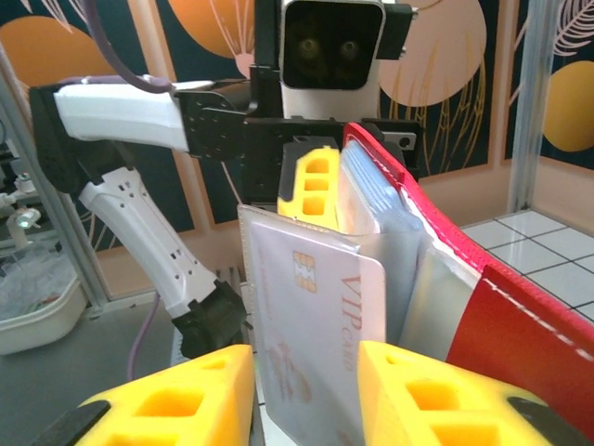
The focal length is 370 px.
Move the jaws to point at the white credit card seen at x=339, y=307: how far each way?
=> Go 9 millimeters to the right and 11 millimeters up.
